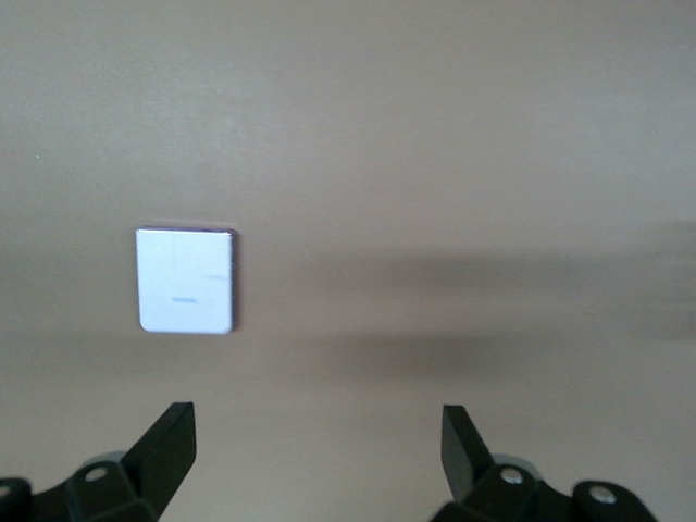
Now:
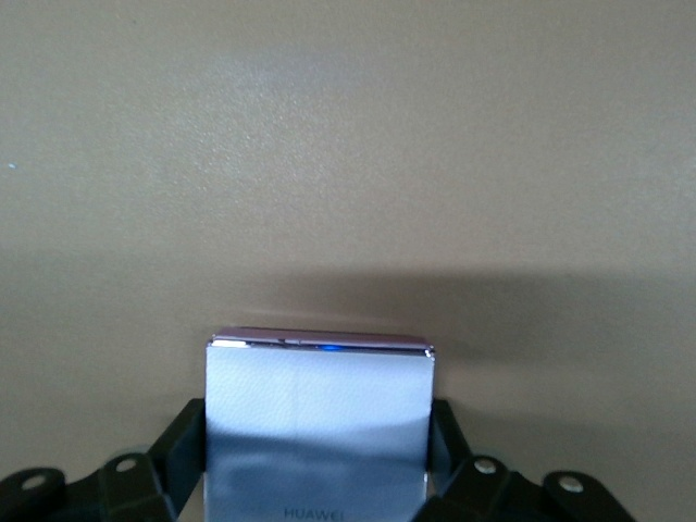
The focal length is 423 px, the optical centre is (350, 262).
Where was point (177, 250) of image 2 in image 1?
[118, 195]
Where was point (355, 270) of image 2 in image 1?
[197, 200]
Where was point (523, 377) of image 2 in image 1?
[274, 244]
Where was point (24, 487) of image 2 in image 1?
on the gripper
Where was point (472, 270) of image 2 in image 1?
[247, 198]
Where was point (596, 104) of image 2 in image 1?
[293, 125]
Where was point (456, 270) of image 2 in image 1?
[240, 198]
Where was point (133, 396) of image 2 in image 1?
[104, 262]
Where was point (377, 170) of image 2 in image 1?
[203, 156]
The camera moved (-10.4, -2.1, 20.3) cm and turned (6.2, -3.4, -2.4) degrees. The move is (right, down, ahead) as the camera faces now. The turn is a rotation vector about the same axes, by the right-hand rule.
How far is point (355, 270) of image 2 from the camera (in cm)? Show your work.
In image 1: (197, 200)
Lens distortion: small
Corrected for the turn = (197, 200) rotated by (-6.2, 3.4, 2.4) degrees = (228, 241)
Disparity in x = 228 - 355 = -127 px
Pixels from centre = 228 - 350 = -122 px
Depth = (focal length · move right - pixels from centre · move ahead) / disparity = (423 · (-10.4) - (-122) · 20.3) / (-127) = (-4399.2 - (-2476.6)) / (-127) = -1922.6 / (-127) = 15.1 cm
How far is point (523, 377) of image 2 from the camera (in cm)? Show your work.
In image 1: (274, 244)
Lens distortion: small
Corrected for the turn = (274, 244) rotated by (-6.2, 3.4, 2.4) degrees = (299, 287)
Disparity in x = 299 - 523 = -224 px
Pixels from centre = 299 - 350 = -51 px
Depth = (focal length · move right - pixels from centre · move ahead) / disparity = (423 · (-10.4) - (-51) · 20.3) / (-224) = (-4399.2 - (-1035.3)) / (-224) = -3363.9 / (-224) = 15.0 cm
